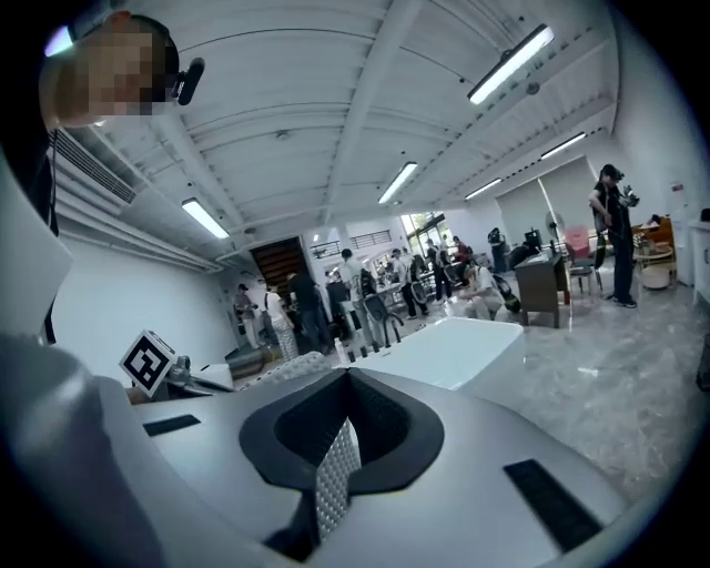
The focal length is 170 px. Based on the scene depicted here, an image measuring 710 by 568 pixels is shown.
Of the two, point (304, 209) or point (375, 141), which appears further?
point (304, 209)

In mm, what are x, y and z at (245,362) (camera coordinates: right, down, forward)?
(-2229, 1633, 3027)

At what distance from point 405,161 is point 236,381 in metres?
5.022

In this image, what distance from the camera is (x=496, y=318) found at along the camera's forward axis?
174.7 centimetres

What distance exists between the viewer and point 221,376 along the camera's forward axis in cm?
213.6

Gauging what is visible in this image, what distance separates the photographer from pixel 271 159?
5.373 ft

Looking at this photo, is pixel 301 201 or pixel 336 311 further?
pixel 336 311

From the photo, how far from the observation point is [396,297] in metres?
3.593

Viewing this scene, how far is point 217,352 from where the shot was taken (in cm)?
290.4

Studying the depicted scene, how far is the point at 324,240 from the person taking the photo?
407.7 cm

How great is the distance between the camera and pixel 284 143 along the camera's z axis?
58.54 inches

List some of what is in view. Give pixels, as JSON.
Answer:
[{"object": "bathtub", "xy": [459, 348]}]

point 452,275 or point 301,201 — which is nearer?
point 301,201

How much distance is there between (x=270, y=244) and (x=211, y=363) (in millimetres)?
2999

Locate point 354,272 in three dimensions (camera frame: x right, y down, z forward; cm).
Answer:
(4.5, -19.0, 252.5)

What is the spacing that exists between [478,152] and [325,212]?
332.7 cm

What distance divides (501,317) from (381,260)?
113.64 inches

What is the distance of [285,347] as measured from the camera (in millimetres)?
2680
